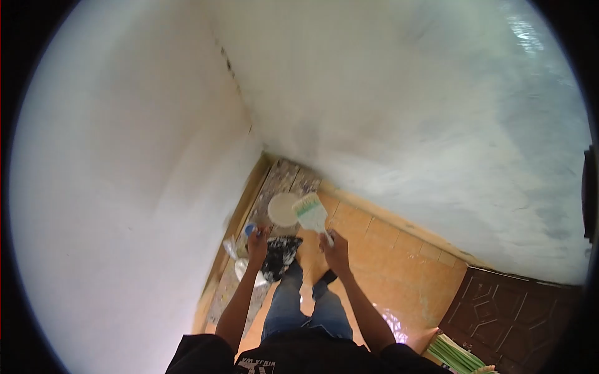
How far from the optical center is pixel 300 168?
0.96 meters

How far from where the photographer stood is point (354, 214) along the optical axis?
4.757 ft

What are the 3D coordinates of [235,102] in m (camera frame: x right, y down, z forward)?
(-0.191, -0.255, 0.467)

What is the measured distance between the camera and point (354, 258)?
142.9 cm

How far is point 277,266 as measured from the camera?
0.88 metres

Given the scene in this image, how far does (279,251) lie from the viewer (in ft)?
2.88

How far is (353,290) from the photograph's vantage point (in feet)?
1.48

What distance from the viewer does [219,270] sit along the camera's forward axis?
3.606 ft

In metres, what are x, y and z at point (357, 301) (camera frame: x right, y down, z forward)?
(0.140, 0.281, 0.435)

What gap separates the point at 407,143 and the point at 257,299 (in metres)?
0.99

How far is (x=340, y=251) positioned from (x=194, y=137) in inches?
18.56

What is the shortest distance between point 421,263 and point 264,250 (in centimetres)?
151.7

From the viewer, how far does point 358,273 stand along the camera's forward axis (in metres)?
1.41

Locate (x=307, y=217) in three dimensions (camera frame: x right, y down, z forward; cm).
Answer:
(0.9, 6.0, 48.2)

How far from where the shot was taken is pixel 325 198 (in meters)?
1.46
